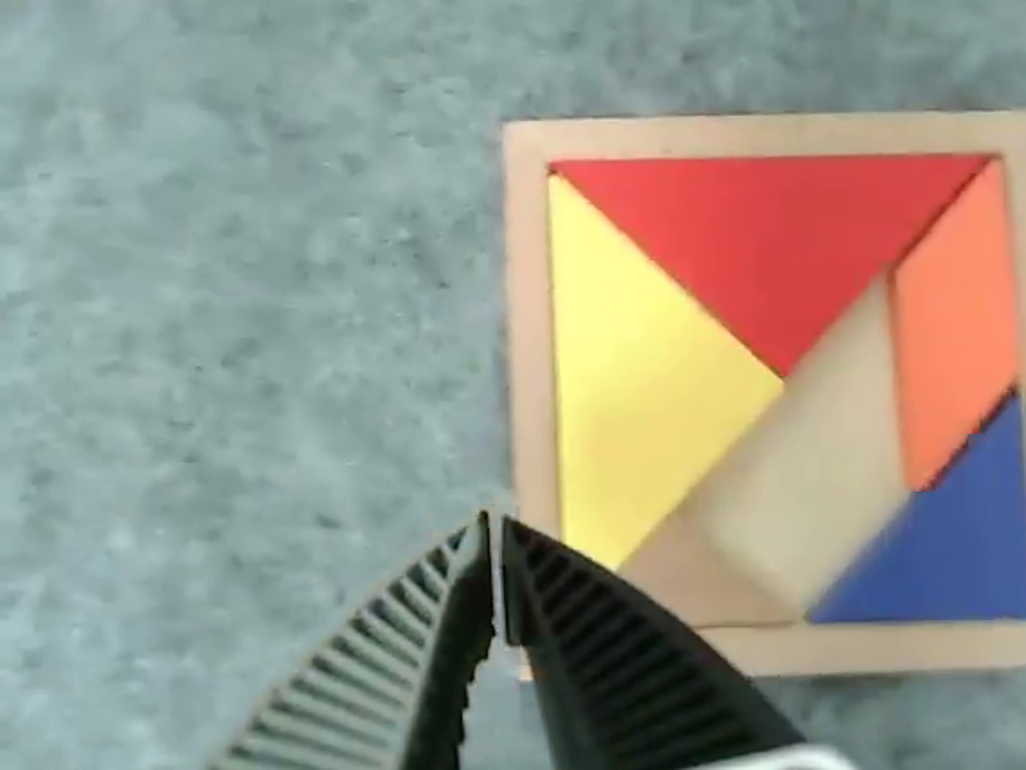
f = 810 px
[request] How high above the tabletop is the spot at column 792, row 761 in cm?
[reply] 10.6
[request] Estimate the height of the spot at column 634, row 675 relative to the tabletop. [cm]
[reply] 8.8
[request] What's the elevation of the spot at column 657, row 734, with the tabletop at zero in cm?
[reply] 9.7
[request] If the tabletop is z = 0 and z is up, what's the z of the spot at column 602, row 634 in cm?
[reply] 8.2
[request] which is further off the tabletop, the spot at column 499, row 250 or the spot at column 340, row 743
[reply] spot at column 340, row 743
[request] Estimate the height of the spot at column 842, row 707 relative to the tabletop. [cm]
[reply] 0.0
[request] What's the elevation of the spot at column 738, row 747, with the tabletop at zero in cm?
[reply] 10.0
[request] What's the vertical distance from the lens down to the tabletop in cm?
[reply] 18.4
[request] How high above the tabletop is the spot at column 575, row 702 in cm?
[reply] 9.1
